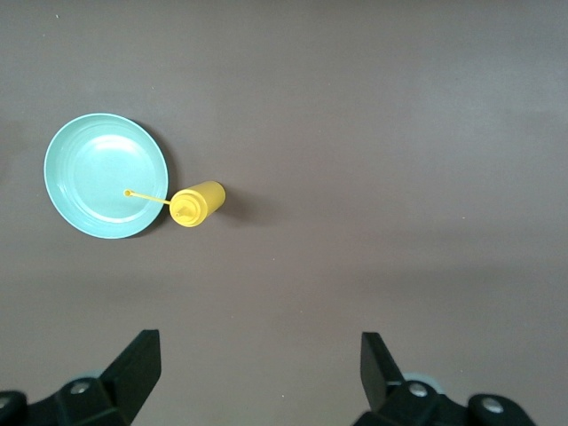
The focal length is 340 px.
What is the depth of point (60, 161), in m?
0.547
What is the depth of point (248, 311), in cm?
60.4
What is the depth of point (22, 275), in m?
0.602
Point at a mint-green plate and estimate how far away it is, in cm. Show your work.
Pixel: (101, 155)
Endpoints: (106, 114), (106, 238)
Size in the image = 238 - 114 = 124 px
Physical size ≈ 19.8 cm
Depth = focal length * physical size / size in the image = 340 * 19.8 / 124 = 54.3 cm
